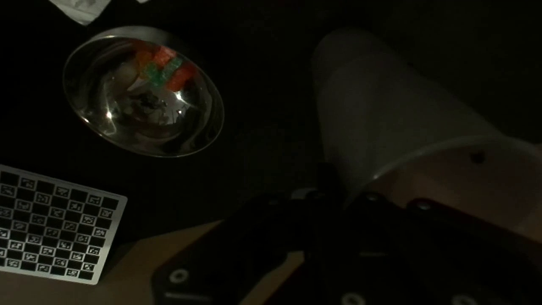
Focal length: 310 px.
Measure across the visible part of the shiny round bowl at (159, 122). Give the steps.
Actual size ≈ 11.7 cm
Edge pixels: (97, 35), (187, 155)
Size in the image = √((187 − 97)² + (155 − 35)²) = 150 px
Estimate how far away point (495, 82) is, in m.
0.301
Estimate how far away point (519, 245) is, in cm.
9.8
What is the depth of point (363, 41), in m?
0.229
